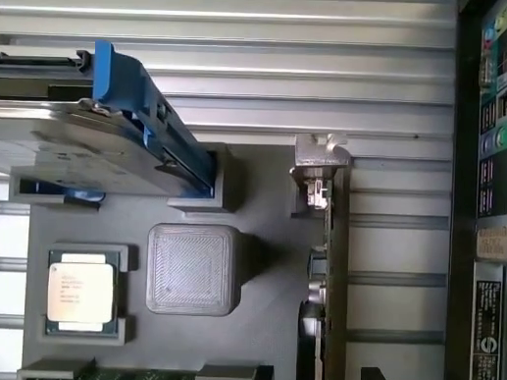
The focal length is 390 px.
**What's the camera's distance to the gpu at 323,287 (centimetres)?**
18.1

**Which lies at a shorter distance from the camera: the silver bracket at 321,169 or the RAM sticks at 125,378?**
silver bracket

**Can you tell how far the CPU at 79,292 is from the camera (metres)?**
0.239

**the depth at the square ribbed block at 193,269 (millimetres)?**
117

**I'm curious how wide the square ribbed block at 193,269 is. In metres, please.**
0.028

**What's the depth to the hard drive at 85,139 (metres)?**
0.133

